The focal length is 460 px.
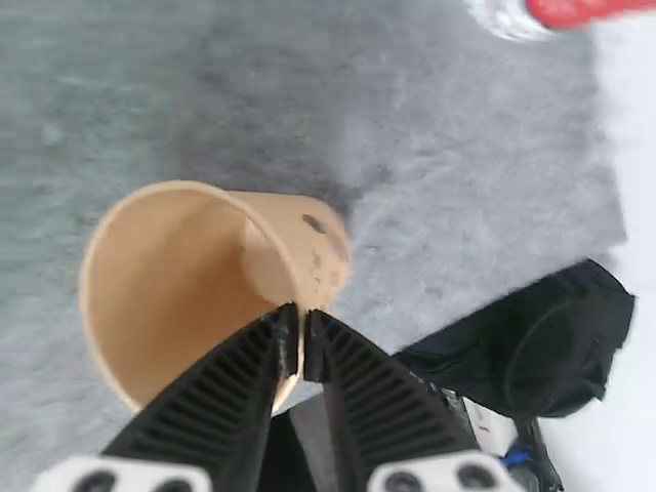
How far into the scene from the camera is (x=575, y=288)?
0.614m

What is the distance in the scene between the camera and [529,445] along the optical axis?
3.886 feet

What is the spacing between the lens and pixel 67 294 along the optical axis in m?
0.192

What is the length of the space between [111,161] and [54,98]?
0.096 ft

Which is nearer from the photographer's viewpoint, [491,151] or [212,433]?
[212,433]

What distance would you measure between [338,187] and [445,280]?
0.084 meters

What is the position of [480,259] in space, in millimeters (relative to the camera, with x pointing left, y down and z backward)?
(-81, 8, -263)

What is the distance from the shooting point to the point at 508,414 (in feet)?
2.321

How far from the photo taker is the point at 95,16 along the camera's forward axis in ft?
0.568

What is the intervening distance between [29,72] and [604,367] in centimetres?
73.4

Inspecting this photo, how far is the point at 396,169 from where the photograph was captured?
23.1 centimetres

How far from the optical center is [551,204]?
27.1 cm

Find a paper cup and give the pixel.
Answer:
[163, 286]

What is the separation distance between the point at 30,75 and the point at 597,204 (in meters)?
0.296

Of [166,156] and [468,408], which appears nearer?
[166,156]

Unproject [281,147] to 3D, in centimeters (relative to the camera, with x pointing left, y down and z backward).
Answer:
(2.6, -4.5, -20.8)

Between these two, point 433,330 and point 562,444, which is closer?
point 433,330

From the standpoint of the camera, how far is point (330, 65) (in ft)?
0.681
